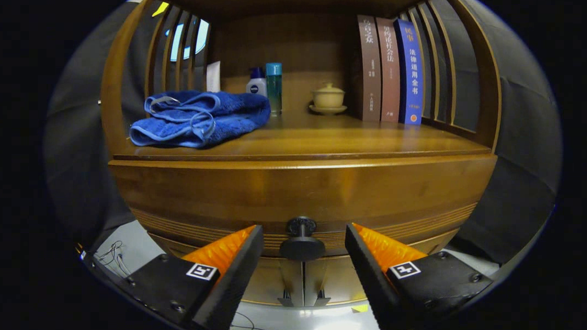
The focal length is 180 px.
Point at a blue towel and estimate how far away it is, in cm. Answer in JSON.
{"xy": [199, 118], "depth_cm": 17.5}
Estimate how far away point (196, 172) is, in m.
0.128
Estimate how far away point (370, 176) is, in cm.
13.2
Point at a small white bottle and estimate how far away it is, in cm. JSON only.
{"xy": [255, 87], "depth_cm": 38.5}
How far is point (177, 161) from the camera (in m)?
0.137
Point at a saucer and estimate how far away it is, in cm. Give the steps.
Pixel: (326, 110)
Edge pixels: (311, 109), (344, 110)
Size in the image = √((344 − 311)² + (110 − 109)²) = 33 px
Actual size ≈ 7.3 cm
Depth = focal length × actual size ÷ size in the image = 180 × 7.3 ÷ 33 = 39.8 cm
